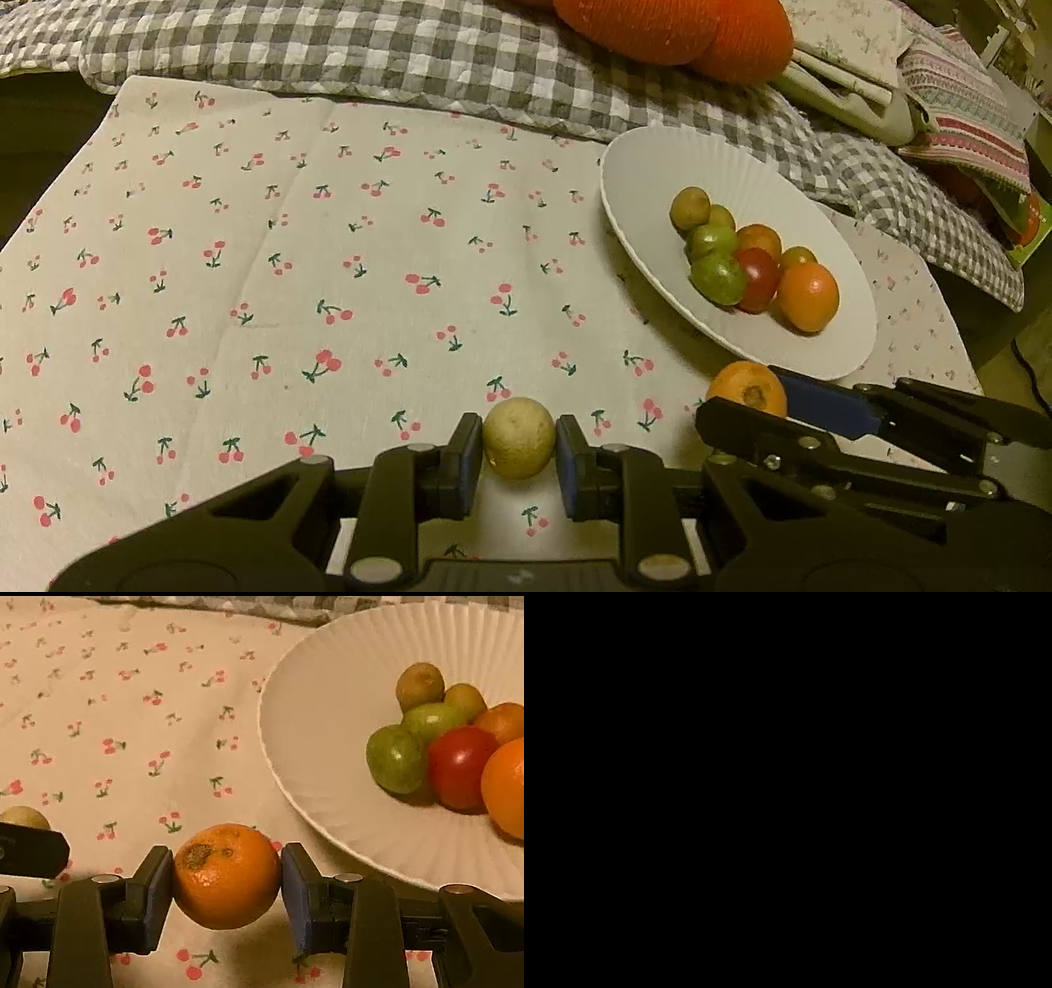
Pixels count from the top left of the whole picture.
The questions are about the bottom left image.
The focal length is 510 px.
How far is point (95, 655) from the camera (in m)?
0.388
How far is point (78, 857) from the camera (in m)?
0.237
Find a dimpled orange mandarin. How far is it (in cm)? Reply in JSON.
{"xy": [229, 876], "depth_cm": 12.9}
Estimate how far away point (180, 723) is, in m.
0.300
